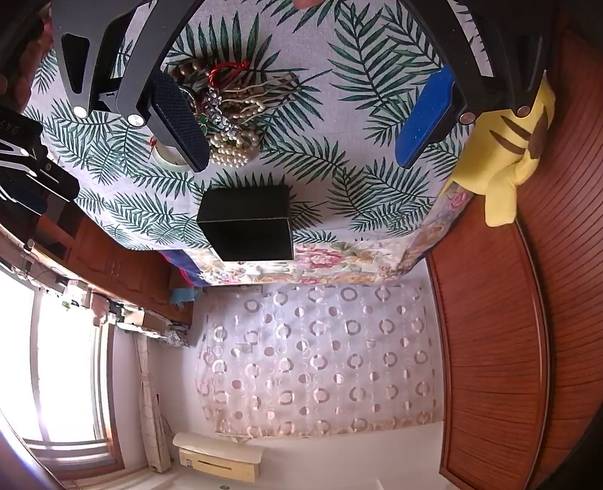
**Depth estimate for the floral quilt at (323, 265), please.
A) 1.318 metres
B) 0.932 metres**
A

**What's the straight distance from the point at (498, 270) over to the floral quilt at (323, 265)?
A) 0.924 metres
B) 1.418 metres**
A

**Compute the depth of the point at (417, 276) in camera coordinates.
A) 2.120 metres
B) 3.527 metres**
A

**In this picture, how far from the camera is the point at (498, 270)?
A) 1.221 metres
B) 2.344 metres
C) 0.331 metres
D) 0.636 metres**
D

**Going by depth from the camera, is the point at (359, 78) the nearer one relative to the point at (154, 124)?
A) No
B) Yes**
A

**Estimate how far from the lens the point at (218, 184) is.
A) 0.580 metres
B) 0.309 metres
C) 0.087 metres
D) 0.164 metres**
B

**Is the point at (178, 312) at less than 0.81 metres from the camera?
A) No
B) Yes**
A

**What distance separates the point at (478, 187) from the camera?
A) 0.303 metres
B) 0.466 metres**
B

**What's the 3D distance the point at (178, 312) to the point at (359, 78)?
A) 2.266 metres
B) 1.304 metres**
A

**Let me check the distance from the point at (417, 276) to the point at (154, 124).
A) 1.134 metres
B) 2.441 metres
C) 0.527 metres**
B

